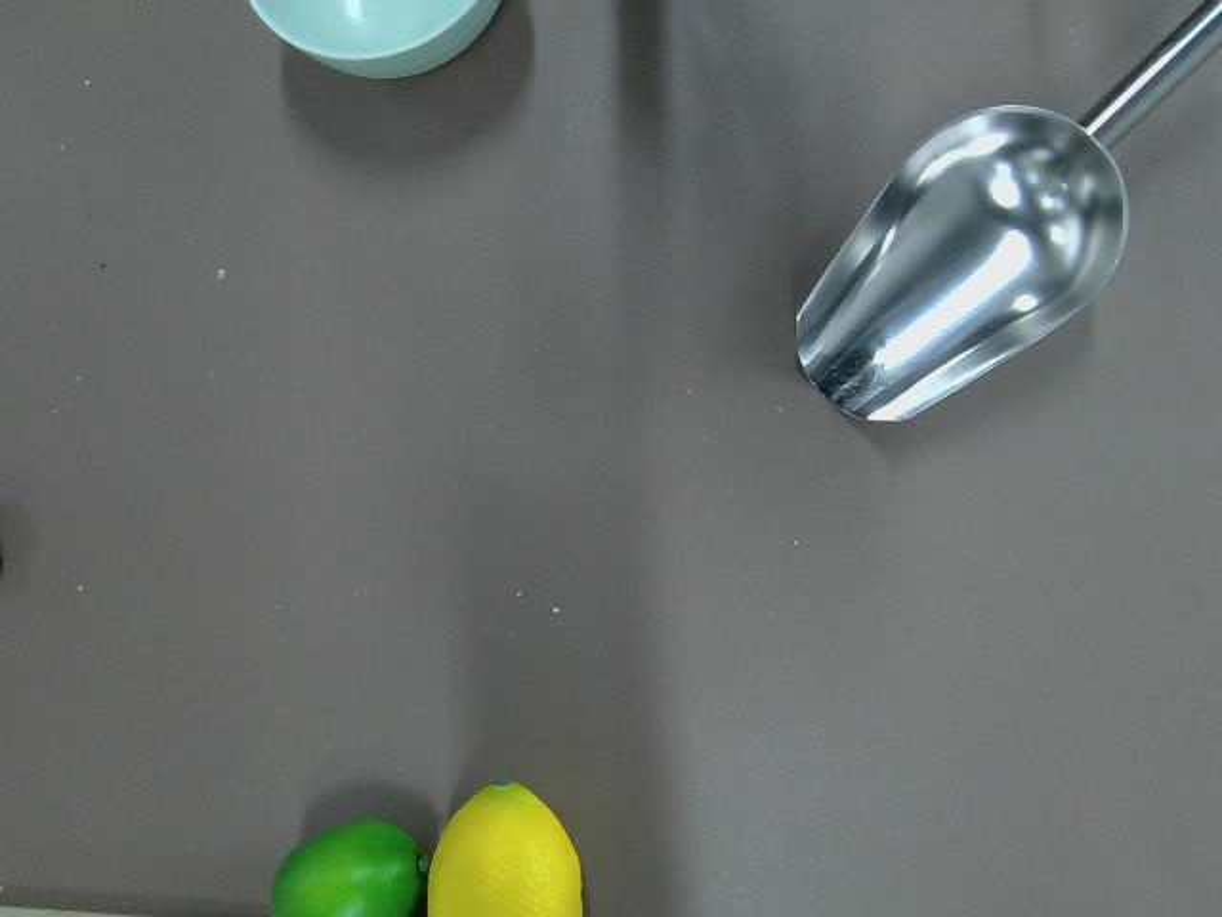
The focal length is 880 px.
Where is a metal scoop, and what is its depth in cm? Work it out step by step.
Pixel: (990, 239)
Endpoints: (966, 117), (1087, 298)
Size in the image = √((1087 − 966)² + (298 − 117)²) = 218 px
True size ≈ 9.4 cm
Distance from the camera = focal length × true size / size in the image = 880 × 9.4 / 218 = 37.9 cm
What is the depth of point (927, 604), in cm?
40.6
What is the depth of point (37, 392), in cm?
47.0
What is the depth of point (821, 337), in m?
0.41
